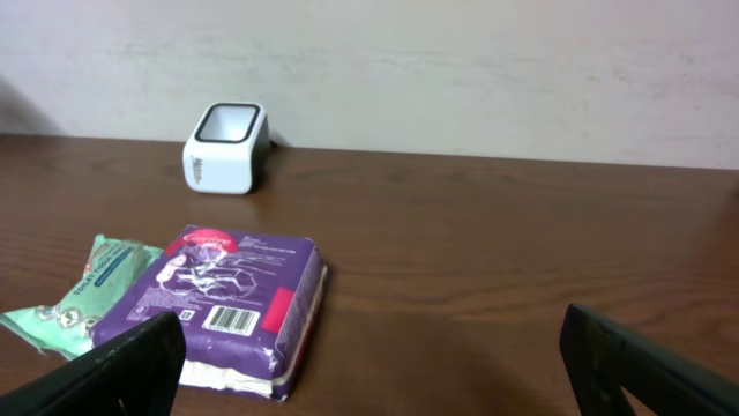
How do I get the purple pack near (237, 281) to the location of the packet near (52, 327)? Answer in camera directions: left/right, up/down, forward/back.
A) 0.123 m to the left; 0.030 m up; 0.010 m back B) 0.123 m to the right; 0.030 m up; 0.010 m back C) 0.123 m to the right; 0.030 m down; 0.010 m back D) 0.123 m to the left; 0.030 m down; 0.010 m back

D) 0.123 m to the left; 0.030 m down; 0.010 m back

Would a person carrying the barcode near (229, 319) over to the packet have to move it toward the right or the left side of the photo?
A) right B) left

B) left

